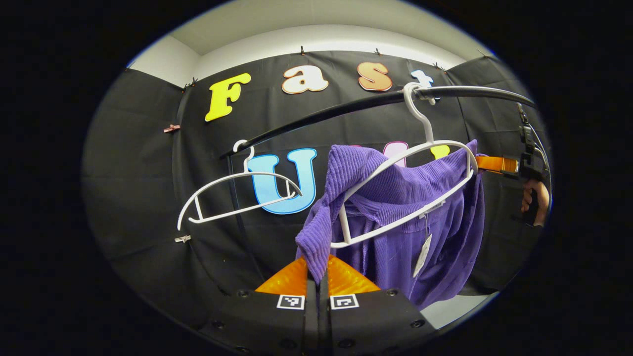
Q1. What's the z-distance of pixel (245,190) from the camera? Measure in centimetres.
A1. ~68.2 centimetres

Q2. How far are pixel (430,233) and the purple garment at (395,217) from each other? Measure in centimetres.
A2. ~9.1 centimetres

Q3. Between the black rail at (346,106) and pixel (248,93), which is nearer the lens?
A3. the black rail at (346,106)

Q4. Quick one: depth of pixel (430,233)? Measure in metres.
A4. ~0.174 metres

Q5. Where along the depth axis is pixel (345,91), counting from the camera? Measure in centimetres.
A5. ~65.4 centimetres

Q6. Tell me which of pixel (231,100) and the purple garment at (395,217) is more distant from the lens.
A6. pixel (231,100)

